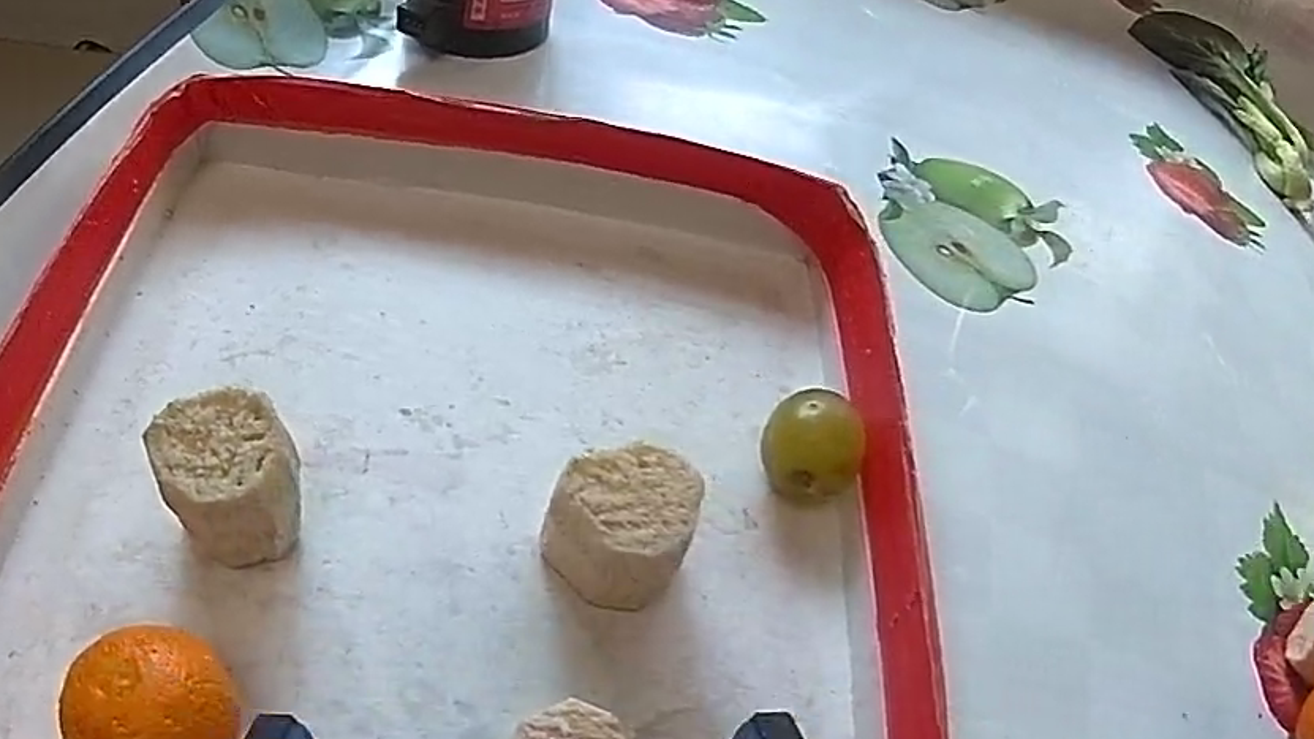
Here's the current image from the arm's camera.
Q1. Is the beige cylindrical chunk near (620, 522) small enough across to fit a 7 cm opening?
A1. yep

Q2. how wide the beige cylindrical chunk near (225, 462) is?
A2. about 2.8 cm

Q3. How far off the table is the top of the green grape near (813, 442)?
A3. about 2.5 cm

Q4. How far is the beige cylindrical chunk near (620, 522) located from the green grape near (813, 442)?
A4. about 6.1 cm

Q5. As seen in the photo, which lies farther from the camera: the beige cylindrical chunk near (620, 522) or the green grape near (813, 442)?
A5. the green grape

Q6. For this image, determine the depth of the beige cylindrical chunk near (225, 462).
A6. about 18.3 cm

